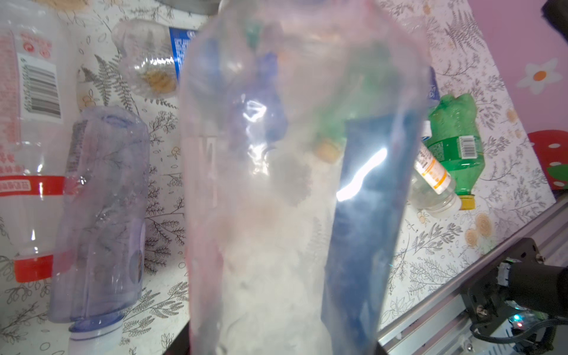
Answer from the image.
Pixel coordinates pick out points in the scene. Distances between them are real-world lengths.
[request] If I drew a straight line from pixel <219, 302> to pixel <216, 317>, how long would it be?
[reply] around 12 millimetres
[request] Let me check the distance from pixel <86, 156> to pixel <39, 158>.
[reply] around 33 millimetres
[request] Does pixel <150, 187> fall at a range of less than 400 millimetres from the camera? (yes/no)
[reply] yes
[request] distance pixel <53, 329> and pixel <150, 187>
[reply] around 134 millimetres
